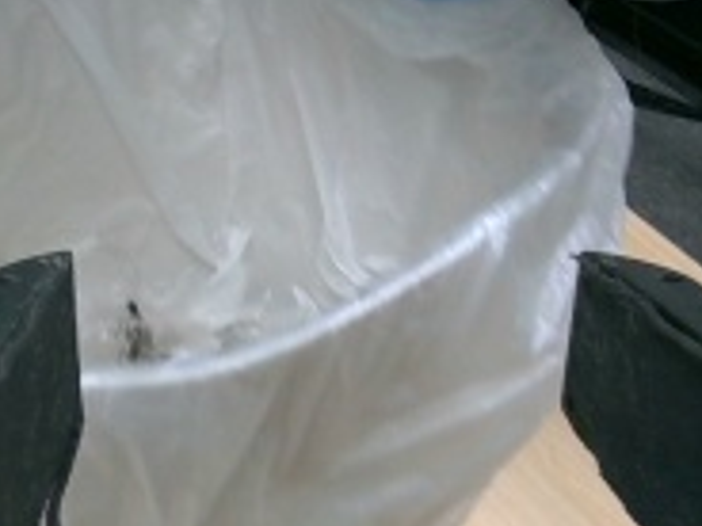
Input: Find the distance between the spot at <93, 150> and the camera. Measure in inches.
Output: 12.9in, roughly.
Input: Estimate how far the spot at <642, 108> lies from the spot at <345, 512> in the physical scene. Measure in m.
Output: They're about 1.707m apart.
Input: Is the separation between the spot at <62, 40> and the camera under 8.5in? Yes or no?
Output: No
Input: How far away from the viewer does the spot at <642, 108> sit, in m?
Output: Estimated at 1.770m.
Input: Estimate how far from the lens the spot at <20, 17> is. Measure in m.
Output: Maybe 0.269m.
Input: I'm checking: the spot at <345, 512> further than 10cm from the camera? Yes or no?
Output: Yes
